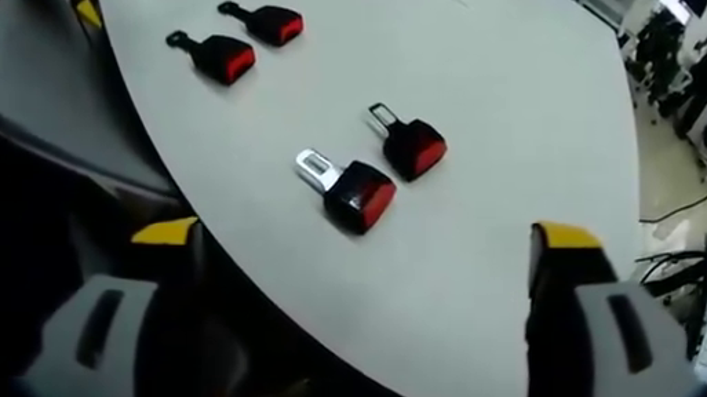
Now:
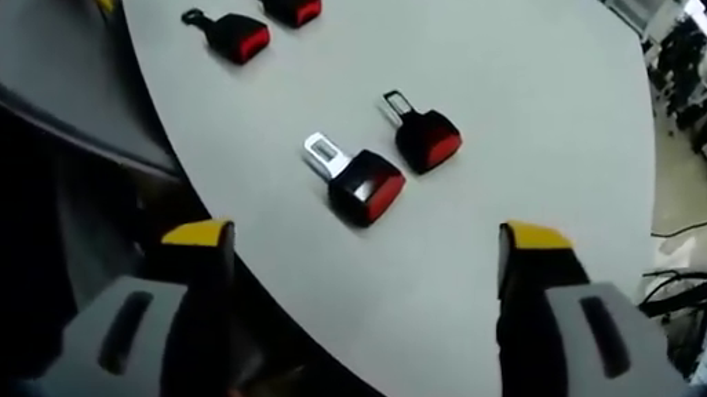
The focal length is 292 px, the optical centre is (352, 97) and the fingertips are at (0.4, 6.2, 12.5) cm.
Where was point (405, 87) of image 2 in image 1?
[388, 99]
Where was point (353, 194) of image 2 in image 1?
[349, 204]
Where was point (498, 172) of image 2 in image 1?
[484, 175]
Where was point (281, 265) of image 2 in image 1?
[284, 275]
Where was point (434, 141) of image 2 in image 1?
[421, 149]
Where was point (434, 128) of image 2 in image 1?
[420, 137]
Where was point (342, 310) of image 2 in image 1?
[346, 314]
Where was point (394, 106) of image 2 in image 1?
[380, 118]
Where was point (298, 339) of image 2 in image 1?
[300, 345]
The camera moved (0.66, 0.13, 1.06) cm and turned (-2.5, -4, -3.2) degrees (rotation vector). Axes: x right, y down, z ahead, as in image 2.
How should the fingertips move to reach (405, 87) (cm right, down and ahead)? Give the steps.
Match in image 1: (388, 99)
Lens distortion: small
With the camera's turn undone = (388, 99) rotated by (2.5, 4, 3.2) degrees = (409, 89)
Disparity in x = 409 − 405 = 4 px, too small to triangulate
Depth ≈ 31.9 cm
Right of the camera ≈ 6.0 cm
Down from the camera ≈ -1.1 cm
From the fingertips = (right, down, depth) − fingertips = (6.0, -1.1, 31.9) − (0.4, 6.2, 12.5) = (5.6, -7.3, 19.4) cm
Between the fingers? no
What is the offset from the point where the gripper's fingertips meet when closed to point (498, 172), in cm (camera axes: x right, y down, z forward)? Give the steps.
Match in image 1: (484, 175)
Lens distortion: too large to triangulate
Depth ≈ 26.2 cm
Right of the camera ≈ 14.8 cm
Down from the camera ≈ 7.7 cm
From the fingertips = (right, down, depth) − fingertips = (14.8, 7.7, 26.2) − (0.4, 6.2, 12.5) = (14.4, 1.5, 13.7) cm
Between the fingers? no
